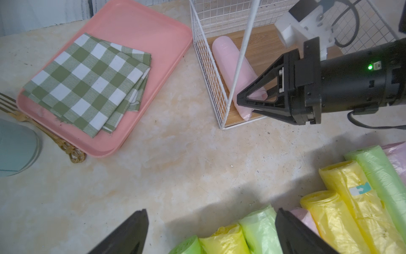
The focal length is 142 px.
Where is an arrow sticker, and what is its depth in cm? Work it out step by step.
Pixel: (360, 188)
Endpoints: (350, 193), (370, 186)
Apparent span = √((370 - 350)² + (193 - 186)²) = 21 px
Actual span ≈ 2.9 cm
Depth = focal length · actual span / apparent span = 142 · 2.9 / 21 = 19.6 cm
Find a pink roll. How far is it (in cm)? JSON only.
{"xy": [226, 57], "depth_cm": 25.5}
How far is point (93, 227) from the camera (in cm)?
21.3
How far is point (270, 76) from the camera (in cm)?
16.9
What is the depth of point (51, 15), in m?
0.314
